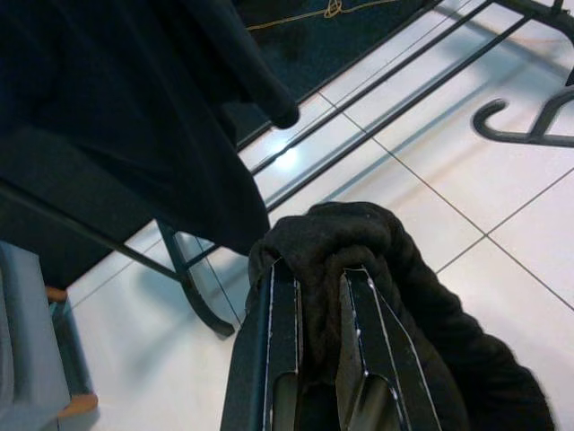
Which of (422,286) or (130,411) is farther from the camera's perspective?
(130,411)

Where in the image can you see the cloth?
[359,233]

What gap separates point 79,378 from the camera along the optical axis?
973 mm

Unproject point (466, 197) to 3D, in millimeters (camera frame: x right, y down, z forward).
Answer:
(398, -38, 815)

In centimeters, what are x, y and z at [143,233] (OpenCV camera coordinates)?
(-45.4, 5.6, 112.4)

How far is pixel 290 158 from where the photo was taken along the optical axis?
1.02 meters

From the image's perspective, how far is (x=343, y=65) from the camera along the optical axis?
109.7cm

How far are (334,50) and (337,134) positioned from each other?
327 mm

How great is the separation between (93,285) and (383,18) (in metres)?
1.22

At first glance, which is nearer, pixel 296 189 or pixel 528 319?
pixel 528 319

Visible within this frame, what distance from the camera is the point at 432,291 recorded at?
0.508ft

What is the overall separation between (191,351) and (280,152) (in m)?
0.57

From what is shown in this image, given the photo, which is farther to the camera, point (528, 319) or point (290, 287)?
point (528, 319)

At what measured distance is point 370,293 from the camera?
82mm

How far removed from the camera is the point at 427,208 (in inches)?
32.94

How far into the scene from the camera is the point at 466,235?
2.581 ft

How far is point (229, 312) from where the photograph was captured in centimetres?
90.2

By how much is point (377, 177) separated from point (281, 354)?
0.88 metres
